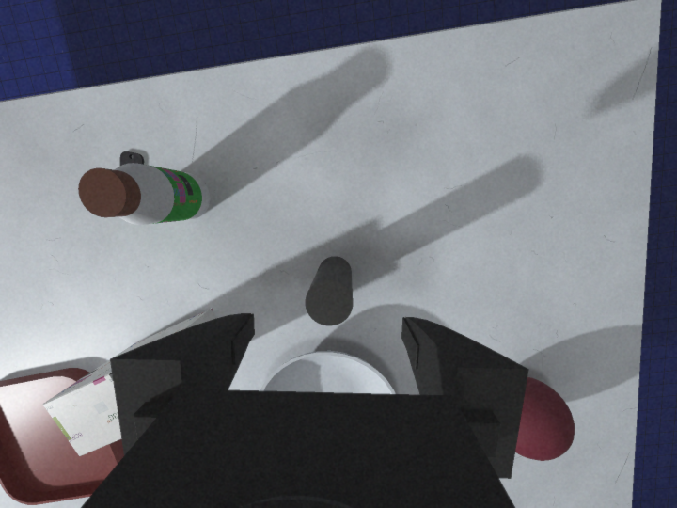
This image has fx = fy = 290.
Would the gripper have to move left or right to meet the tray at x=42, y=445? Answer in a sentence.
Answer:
The answer is left.
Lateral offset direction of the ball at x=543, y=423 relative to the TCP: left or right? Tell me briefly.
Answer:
From what I can see, right.
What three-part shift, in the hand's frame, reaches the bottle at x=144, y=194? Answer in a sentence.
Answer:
You'd move 12.5 cm to the left, 6.9 cm up and 5.3 cm forward.
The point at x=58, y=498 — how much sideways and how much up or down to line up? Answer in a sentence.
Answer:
That's 30.8 cm to the left and 26.2 cm down.
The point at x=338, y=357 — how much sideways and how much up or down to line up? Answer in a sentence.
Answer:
Shift it 0.5 cm to the right and 8.7 cm down.
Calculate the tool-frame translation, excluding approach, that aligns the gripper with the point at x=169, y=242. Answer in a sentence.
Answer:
Move 16.0 cm to the left and 2.4 cm up to align with the point at x=169, y=242.
